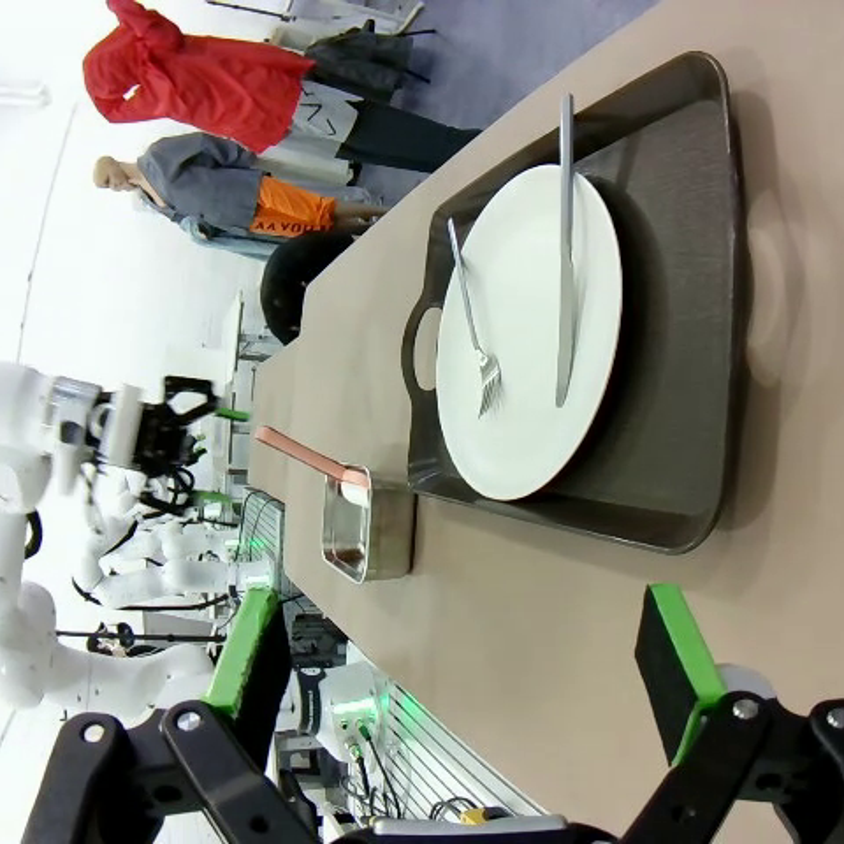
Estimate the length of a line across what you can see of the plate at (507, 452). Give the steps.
Real size ~ 24.1 cm
Opposite edges: (495, 498), (559, 181)
Size in the image = sqrt((559 - 495)**2 + (498 - 181)**2) = 323 px
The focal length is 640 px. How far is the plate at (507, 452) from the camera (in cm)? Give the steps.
Distance = focal length * real size / size in the image = 640 * 24.1 / 323 = 47.8 cm
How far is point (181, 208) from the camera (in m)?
2.848
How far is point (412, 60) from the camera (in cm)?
317.8
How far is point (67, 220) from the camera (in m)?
4.031
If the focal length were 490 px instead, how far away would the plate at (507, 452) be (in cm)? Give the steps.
Distance = focal length * real size / size in the image = 490 * 24.1 / 323 = 36.6 cm
